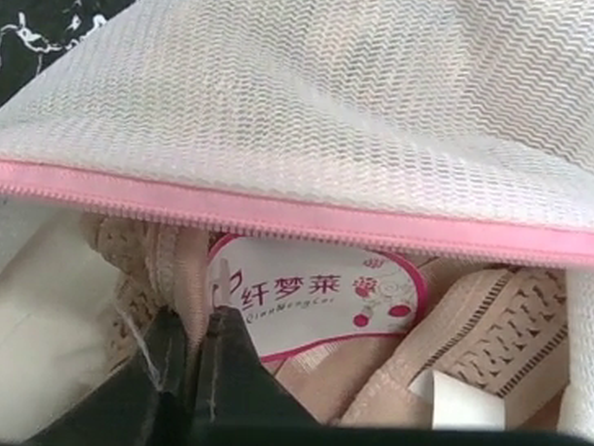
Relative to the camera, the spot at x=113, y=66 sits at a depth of 5in.
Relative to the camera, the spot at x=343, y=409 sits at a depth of 7in.
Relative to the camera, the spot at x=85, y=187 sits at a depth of 4in.
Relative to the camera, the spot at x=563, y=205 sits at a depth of 4in.
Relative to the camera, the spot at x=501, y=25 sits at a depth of 5in.
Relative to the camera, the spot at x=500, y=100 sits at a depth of 5in.
